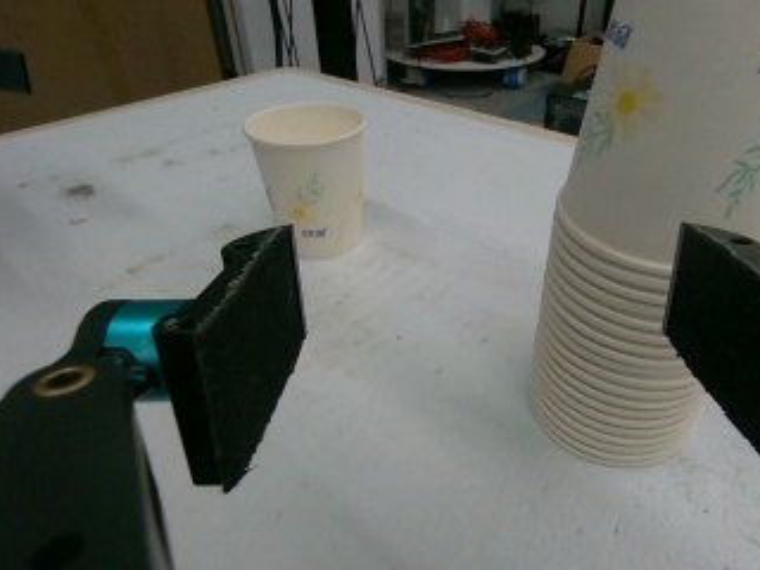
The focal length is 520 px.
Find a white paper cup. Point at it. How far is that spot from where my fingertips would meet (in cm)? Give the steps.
Where the fingertips would meet: pixel (484, 314), depth ≈ 11.2 cm
White paper cup: pixel (319, 124), depth ≈ 33.3 cm
Ahead = object depth − fingertip depth = 33.3 − 11.2 = 22.1 cm
Right of the fingertips ≈ -8.9 cm
Down from the fingertips ≈ -11.0 cm
Total distance = √(ahead² + right² + down²) = √(22.1² + (-8.9)² + (-11.0)²) = 26.2 cm
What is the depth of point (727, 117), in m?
0.130
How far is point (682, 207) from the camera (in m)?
0.144
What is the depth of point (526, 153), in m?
0.474
